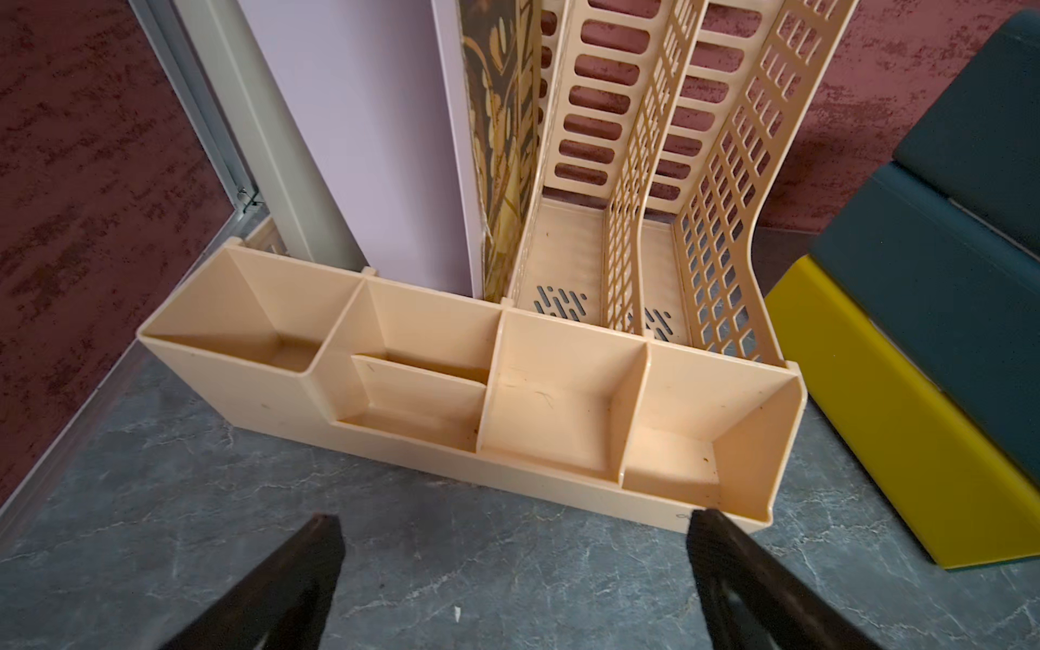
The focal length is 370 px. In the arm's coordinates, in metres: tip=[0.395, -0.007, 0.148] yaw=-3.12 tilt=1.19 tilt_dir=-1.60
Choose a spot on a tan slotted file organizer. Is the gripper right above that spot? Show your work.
Tan slotted file organizer: pixel (507, 394)
Spot straight below the gripper: (486, 600)
Offset right in the picture ≈ 0.007 m
Offset up in the picture ≈ 0.099 m
Picture right, in the arm's axes = (cos(yaw), sin(yaw)) = (cos(-3.12), sin(-3.12)) = (-1.000, -0.022)
Picture up, in the arm's axes = (-sin(yaw), cos(yaw)) = (0.022, -1.000)
Move = offset right · picture right + offset up · picture up = 0.007 · (-1.000, -0.022) + 0.099 · (0.022, -1.000) = (-0.005, -0.099) m
Target = tip + move = (0.395, -0.007) + (-0.005, -0.099) = (0.390, -0.106) m
Distance to move = √((-0.005)² + (-0.099)²) = 0.099 m
Lined up (within 0.02 m)? 0.099 ≥ 0.02, so no
